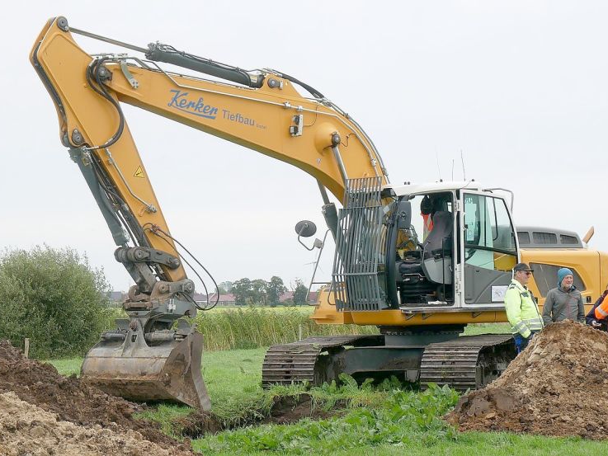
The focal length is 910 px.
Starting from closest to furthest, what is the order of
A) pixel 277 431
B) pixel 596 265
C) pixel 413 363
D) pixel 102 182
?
pixel 277 431, pixel 102 182, pixel 413 363, pixel 596 265

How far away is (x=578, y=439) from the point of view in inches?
314

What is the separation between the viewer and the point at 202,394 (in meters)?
10.1

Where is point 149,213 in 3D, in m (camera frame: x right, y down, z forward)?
(-1.73, -0.16, 10.31)

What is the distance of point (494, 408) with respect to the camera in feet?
28.4

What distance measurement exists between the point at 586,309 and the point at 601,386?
4.85m

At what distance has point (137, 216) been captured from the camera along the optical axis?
33.4 ft

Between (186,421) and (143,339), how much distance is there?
107cm

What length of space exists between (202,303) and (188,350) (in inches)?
35.9

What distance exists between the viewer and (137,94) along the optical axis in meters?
10.2

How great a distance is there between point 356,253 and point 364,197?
76 cm

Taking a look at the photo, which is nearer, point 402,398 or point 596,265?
point 402,398

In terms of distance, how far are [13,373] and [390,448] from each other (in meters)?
3.60

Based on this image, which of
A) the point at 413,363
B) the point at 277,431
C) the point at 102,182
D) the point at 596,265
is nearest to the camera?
the point at 277,431

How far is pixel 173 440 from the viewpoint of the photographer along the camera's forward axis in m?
7.84

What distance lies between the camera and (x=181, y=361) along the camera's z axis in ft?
32.2

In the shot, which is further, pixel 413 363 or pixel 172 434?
pixel 413 363

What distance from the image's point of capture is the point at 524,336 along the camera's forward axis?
1073cm

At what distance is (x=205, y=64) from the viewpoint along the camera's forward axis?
1078 cm

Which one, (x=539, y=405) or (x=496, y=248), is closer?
(x=539, y=405)

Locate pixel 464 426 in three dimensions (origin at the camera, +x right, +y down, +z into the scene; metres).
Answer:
(1.50, 1.85, 8.49)

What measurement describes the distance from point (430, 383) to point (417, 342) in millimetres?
1542

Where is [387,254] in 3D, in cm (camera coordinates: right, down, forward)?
(105, 33, 1145)
